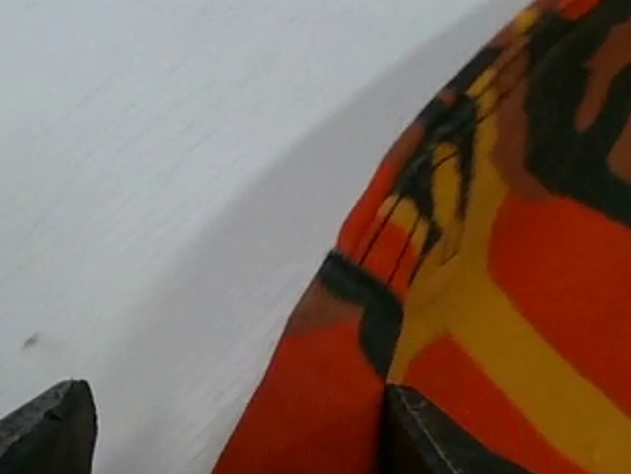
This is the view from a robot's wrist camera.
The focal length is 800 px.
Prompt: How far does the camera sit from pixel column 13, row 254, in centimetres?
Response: 23 centimetres

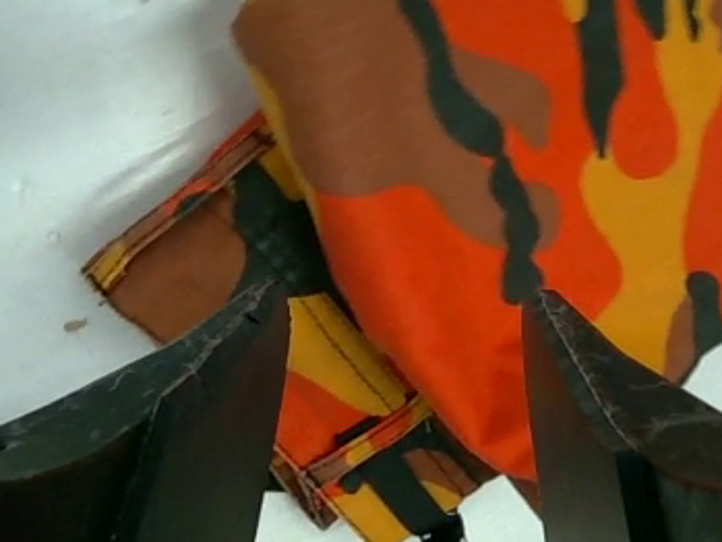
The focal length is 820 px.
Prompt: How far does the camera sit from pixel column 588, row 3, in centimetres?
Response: 25 centimetres

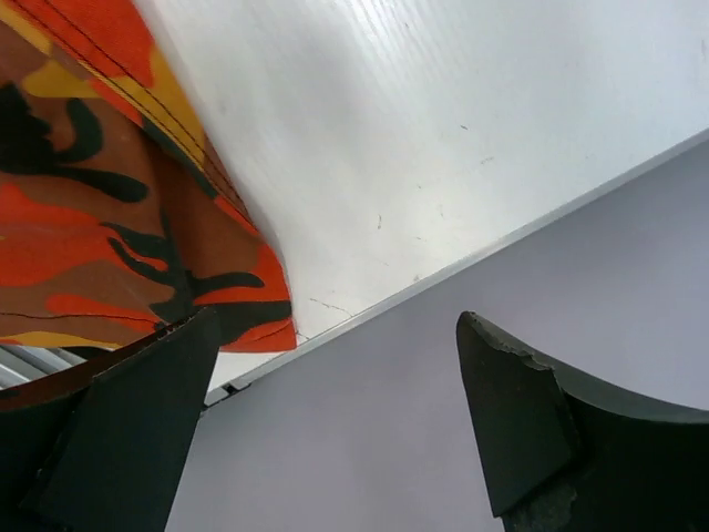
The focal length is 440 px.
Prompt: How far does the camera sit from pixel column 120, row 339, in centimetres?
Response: 24 centimetres

